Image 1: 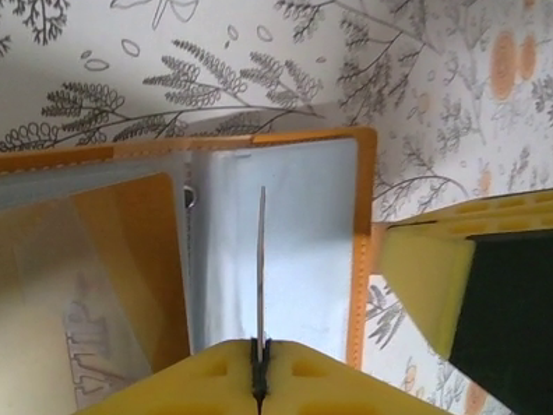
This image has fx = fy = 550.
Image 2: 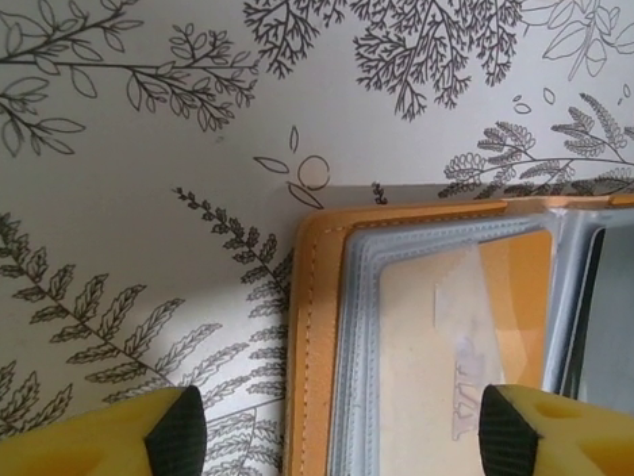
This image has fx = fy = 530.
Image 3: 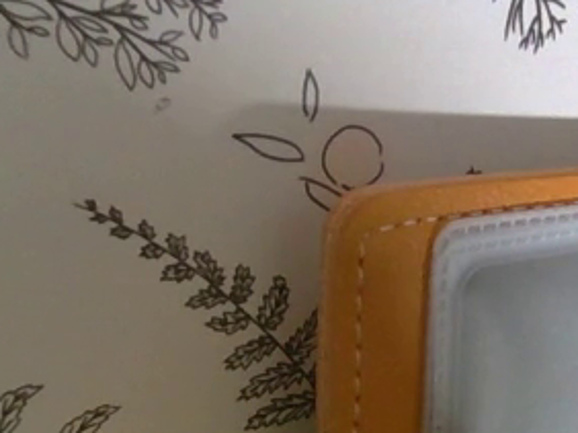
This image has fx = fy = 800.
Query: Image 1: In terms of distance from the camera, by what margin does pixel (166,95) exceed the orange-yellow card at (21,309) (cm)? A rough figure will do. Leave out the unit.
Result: 3
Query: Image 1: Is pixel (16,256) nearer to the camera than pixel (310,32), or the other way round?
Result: pixel (16,256)
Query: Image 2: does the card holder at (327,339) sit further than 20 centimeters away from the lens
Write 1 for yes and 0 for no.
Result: 0
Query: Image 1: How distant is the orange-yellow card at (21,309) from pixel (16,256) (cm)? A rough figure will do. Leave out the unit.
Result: 1
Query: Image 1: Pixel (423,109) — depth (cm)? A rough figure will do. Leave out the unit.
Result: 24
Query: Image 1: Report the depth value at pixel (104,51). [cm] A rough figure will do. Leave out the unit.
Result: 12
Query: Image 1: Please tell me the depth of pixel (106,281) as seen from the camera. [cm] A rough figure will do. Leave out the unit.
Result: 12
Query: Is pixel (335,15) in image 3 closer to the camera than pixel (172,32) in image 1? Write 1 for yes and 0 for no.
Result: 1
